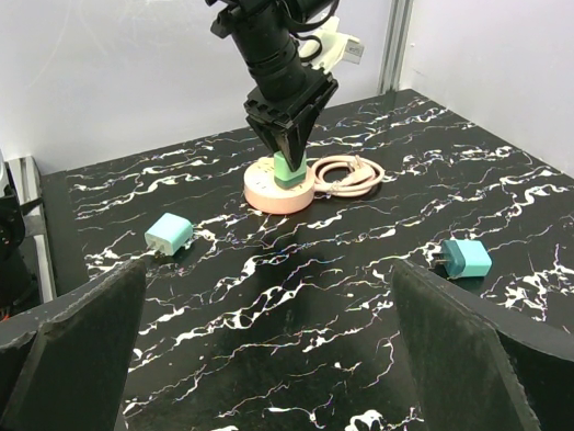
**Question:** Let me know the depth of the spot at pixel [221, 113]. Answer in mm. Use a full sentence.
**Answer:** The spot at pixel [221, 113] appears at a camera distance of 809 millimeters.

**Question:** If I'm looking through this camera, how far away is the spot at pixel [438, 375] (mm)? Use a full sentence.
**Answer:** The camera sees the spot at pixel [438, 375] at a depth of 109 millimeters.

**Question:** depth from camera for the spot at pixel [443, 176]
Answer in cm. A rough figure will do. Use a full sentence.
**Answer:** The estimated depth of the spot at pixel [443, 176] from the camera is 67 centimeters.

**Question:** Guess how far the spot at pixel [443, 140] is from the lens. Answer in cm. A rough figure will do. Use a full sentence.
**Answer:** The spot at pixel [443, 140] is at a depth of 76 centimeters.

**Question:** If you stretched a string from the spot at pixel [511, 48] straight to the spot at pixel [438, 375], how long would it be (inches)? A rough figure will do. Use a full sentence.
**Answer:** The spot at pixel [438, 375] lies at a distance from the spot at pixel [511, 48] of about 29 inches.

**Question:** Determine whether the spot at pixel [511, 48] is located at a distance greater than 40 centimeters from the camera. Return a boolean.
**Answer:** true

